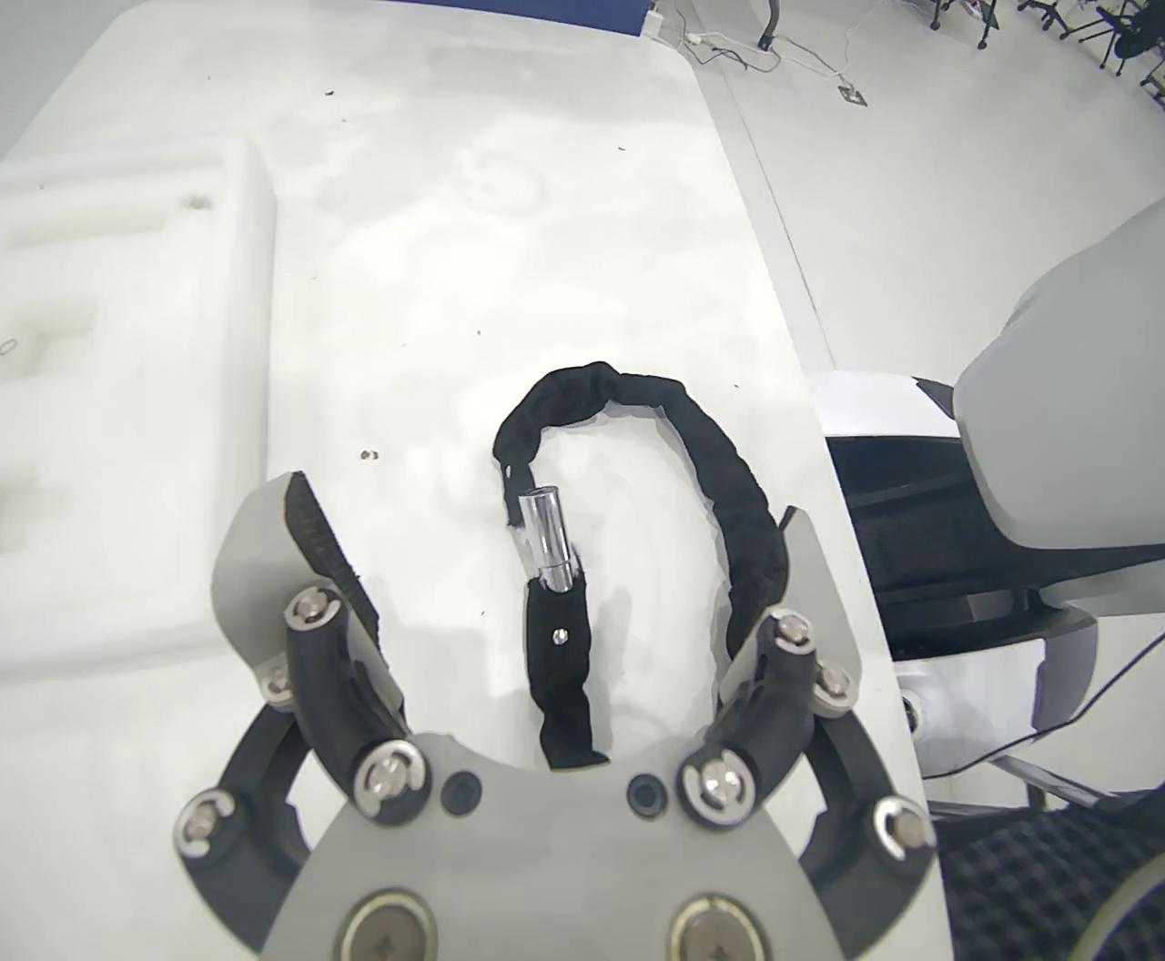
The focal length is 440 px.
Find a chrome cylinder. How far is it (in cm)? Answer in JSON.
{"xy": [543, 525], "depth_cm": 19.4}
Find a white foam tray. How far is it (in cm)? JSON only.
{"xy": [135, 258], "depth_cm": 22.4}
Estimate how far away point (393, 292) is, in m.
0.278
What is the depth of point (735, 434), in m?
0.278
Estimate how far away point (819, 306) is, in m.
1.272
